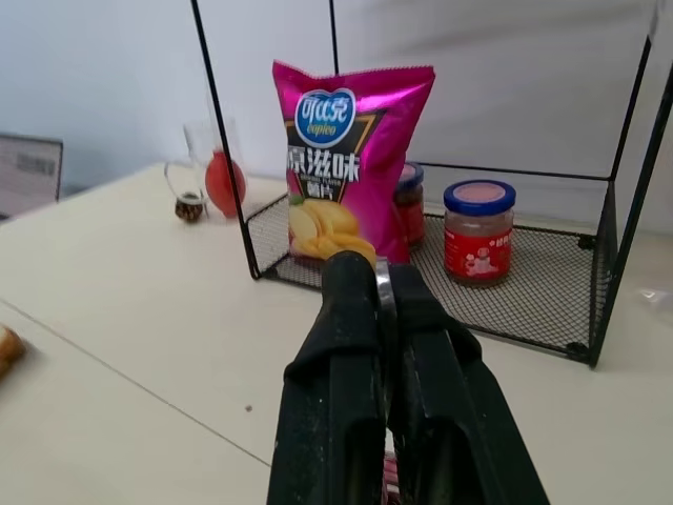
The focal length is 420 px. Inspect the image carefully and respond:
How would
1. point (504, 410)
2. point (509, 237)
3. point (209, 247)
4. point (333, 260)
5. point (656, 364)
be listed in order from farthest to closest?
point (209, 247) → point (509, 237) → point (656, 364) → point (333, 260) → point (504, 410)

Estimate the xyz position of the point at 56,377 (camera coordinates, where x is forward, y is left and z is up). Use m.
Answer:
(0.325, 0.218, -0.099)

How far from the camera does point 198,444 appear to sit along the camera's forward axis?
0.261 metres

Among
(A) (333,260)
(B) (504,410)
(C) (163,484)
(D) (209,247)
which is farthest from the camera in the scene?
(D) (209,247)

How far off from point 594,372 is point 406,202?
21.4cm

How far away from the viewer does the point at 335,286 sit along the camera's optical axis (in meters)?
0.085

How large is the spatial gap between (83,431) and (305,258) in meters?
0.244

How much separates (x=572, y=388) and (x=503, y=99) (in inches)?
12.48

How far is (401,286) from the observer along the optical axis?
0.085 m

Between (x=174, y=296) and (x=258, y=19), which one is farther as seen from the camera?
(x=258, y=19)

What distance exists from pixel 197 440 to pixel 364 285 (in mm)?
231

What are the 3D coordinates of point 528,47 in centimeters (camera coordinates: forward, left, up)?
(42.2, -20.2, 20.9)

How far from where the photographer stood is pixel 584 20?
0.388m

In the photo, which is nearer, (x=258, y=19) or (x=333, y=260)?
(x=333, y=260)

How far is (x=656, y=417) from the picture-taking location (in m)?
0.251

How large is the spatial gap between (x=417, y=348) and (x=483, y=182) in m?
0.345

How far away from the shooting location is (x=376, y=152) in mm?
319

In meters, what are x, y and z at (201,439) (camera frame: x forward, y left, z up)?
(0.264, 0.083, -0.120)

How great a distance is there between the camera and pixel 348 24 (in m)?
0.509

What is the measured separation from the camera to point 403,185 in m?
0.407

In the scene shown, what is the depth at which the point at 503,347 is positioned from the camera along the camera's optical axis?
31.3cm

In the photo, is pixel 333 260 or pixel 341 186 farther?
pixel 341 186

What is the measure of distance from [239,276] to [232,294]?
0.034 m
